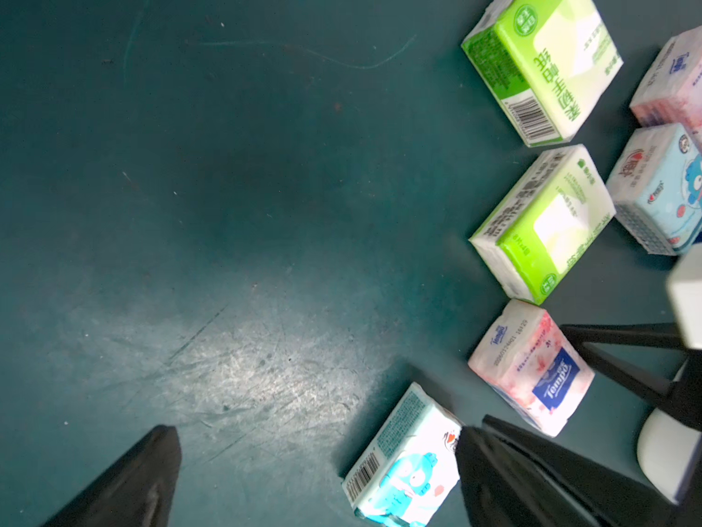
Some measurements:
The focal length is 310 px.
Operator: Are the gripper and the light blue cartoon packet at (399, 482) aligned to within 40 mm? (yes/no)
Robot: no
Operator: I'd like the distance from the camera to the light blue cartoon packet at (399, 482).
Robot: about 173 mm
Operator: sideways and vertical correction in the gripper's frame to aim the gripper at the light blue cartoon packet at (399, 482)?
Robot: right: 44 mm, down: 88 mm
